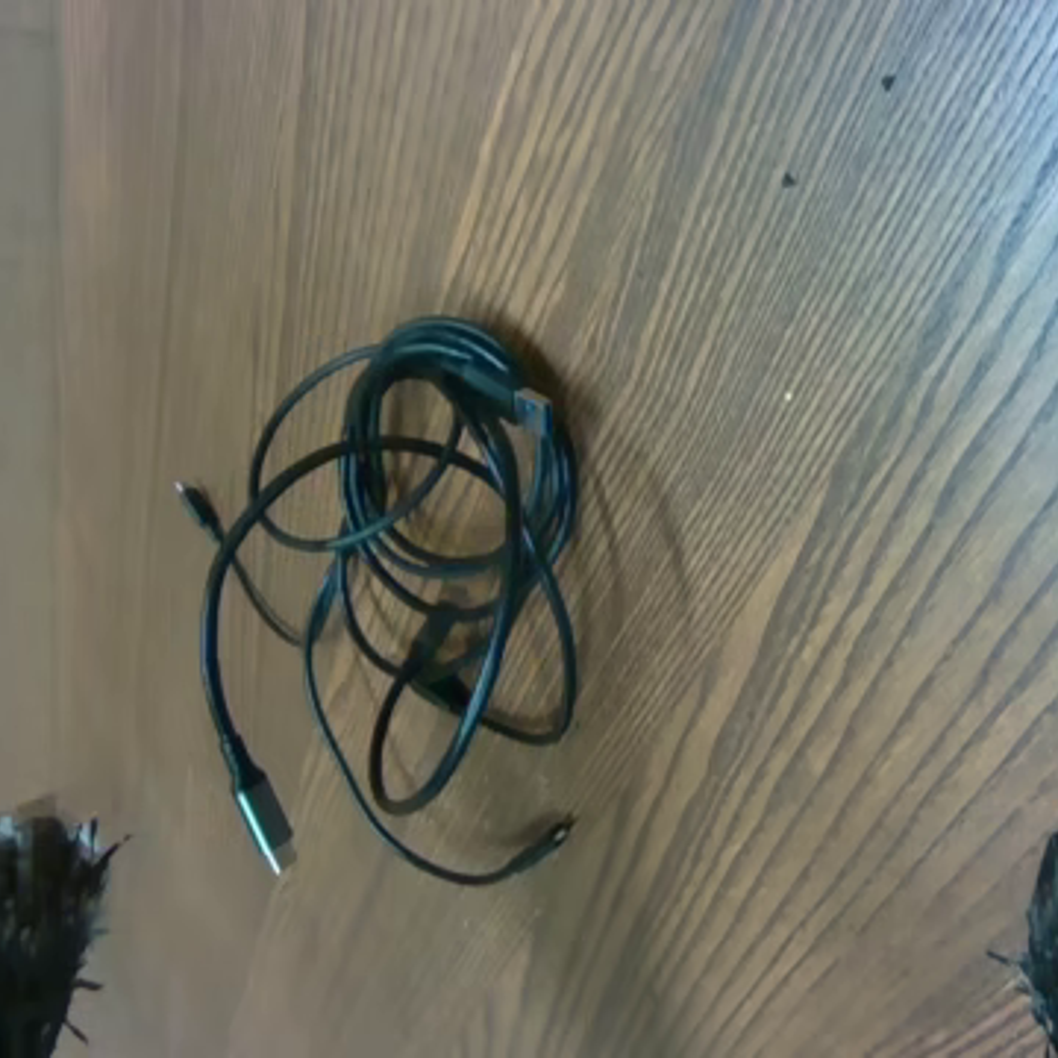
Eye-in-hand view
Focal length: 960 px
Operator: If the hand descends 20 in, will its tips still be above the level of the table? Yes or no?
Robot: no
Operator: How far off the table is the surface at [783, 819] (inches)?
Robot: 0.0 in
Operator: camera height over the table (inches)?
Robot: 8.7 in
